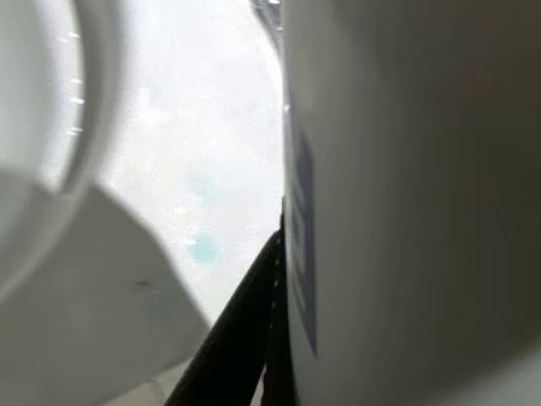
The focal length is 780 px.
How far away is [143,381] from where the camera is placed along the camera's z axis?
37.5 centimetres

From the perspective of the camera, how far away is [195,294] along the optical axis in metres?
0.38

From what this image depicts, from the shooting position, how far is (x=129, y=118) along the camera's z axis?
37.1 cm

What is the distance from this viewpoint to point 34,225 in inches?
15.31
